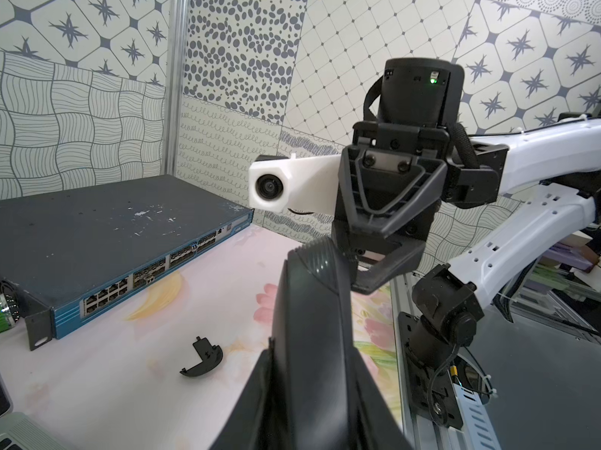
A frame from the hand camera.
Input: Work out how far pixel (221, 349) is from the camera's viewpoint. Measure in inches. Digits only.
Output: 13.9
Input: How far does pixel (216, 424) lie from the point of view of this shot (inches)? Digits only.
Output: 11.0
Input: What's the camera's distance to pixel (80, 116) (inches)? Digits only.
Output: 21.9
Input: What depth does the camera see pixel (281, 73) at (inches)? Digits only.
Output: 26.0
Input: Between pixel (281, 73) and pixel (80, 116), how far is it (inches)? Digits only.
Output: 18.1
Input: Does pixel (462, 288) appear closer to the camera than pixel (131, 106) in this picture? (yes/no)
Output: Yes
Input: From the camera, how far is pixel (203, 137) (inches)? Digits only.
Output: 30.9
Input: How far is pixel (462, 288) to pixel (203, 137) (inches)? Digits only.
Output: 30.0
